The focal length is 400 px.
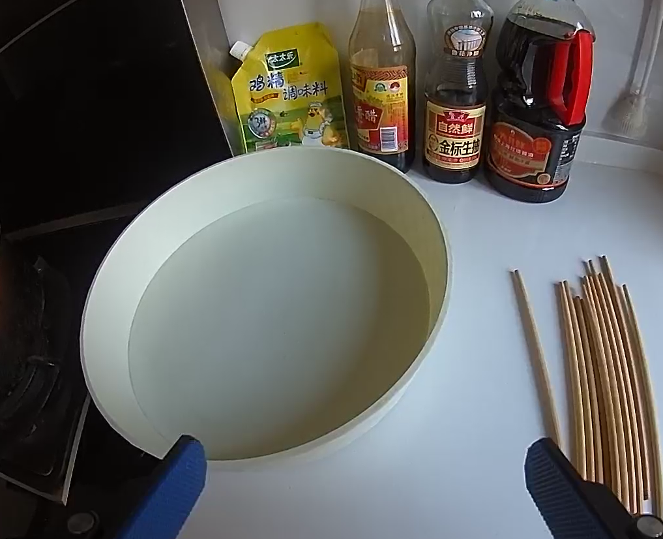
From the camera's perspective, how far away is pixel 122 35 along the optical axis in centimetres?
31.3

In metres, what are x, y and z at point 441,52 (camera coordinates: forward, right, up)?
(0.325, 0.096, 0.206)

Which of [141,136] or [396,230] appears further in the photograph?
[141,136]

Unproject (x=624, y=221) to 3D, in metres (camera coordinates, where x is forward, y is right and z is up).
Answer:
(0.367, 0.331, 0.068)

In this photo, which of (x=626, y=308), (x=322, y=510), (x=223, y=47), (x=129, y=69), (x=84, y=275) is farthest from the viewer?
(x=84, y=275)

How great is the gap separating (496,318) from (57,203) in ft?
1.967

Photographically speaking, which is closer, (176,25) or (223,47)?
(176,25)

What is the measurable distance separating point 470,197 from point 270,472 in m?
0.336

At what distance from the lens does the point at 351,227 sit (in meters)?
0.368

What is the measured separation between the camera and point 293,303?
323 millimetres

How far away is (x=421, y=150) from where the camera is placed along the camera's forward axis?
46.2cm

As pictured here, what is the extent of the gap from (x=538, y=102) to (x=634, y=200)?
0.660 feet

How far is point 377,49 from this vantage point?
1.108ft

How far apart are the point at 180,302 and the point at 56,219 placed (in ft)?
1.201

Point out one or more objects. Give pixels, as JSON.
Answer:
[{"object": "gas stove", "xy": [21, 412]}]

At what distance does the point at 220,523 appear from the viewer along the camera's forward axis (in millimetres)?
235

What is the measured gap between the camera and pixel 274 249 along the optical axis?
36.4cm

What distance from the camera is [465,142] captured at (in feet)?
1.257
